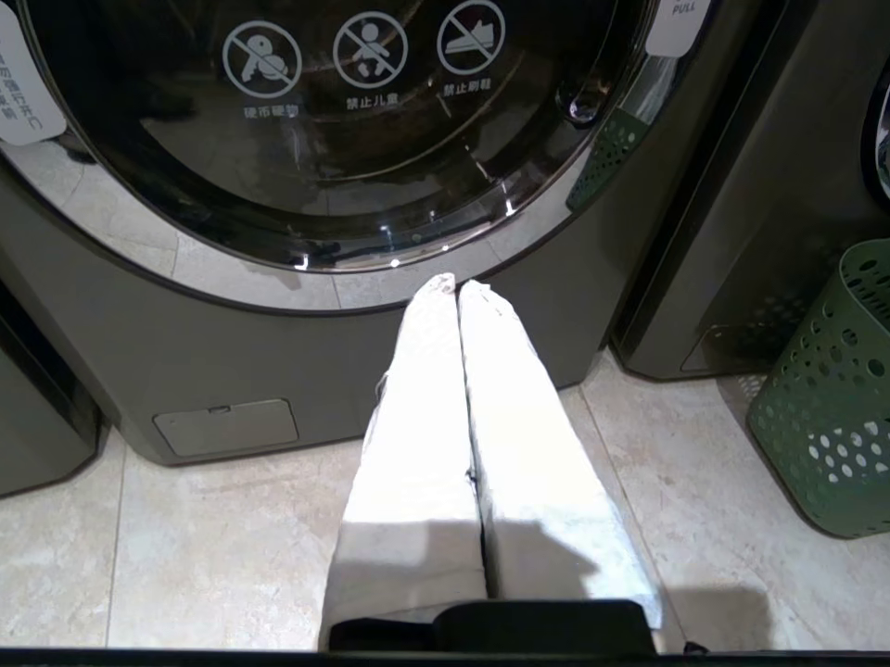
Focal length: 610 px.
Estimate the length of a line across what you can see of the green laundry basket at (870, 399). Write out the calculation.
Actual size ≈ 34.9 cm
Opposite edges: (870, 241), (870, 533)
Apparent size = 533 - 241 = 292 px
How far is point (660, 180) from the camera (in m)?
0.602
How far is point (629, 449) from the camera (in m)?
0.853
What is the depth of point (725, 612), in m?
0.725
